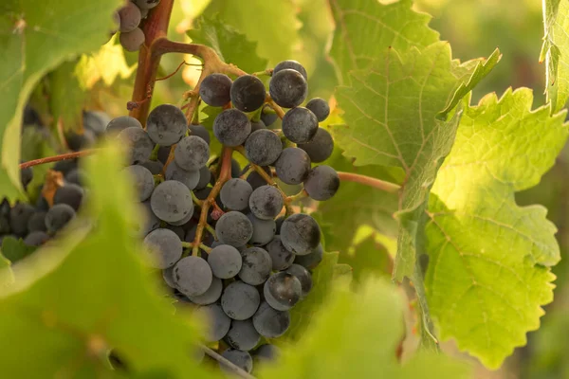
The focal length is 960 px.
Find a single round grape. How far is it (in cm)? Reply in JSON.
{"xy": [172, 201], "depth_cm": 29.2}
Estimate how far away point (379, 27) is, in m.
0.40
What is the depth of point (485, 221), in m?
0.32
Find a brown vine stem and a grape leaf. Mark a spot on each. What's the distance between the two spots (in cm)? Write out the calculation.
Brown vine stem: pixel (212, 195), depth ≈ 30.9 cm
Grape leaf: pixel (493, 226), depth ≈ 31.6 cm
Difference in the image plane ≈ 9.3 cm
Depth difference = 31.6 - 30.9 = 0.7 cm
Distance = √(difference in the image plane² + depth difference²) = √(9.3² + 0.7²) = 9.3 cm
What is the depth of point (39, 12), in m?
0.27
